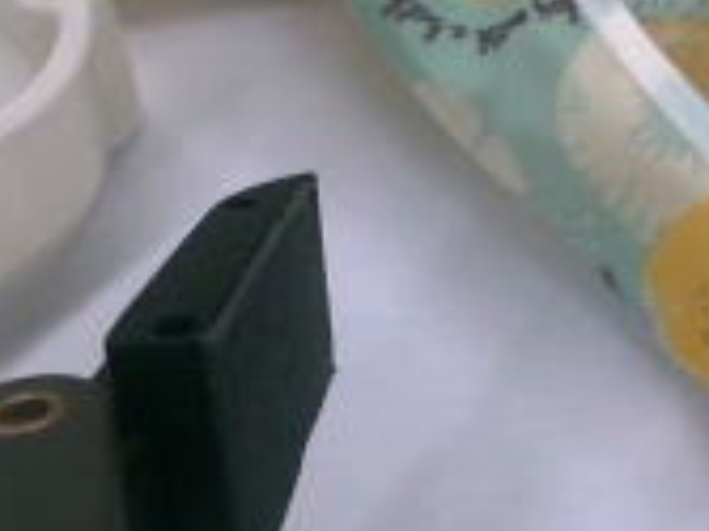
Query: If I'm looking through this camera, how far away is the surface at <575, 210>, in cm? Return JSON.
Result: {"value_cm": 15.7}
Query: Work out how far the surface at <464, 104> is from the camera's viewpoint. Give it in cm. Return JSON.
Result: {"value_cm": 16.3}
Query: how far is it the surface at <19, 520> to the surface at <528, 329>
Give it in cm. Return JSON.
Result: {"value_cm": 12.4}
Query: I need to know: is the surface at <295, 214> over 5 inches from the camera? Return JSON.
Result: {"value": false}
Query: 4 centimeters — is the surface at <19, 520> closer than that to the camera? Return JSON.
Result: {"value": false}
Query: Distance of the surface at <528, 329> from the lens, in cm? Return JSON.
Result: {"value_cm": 17.5}
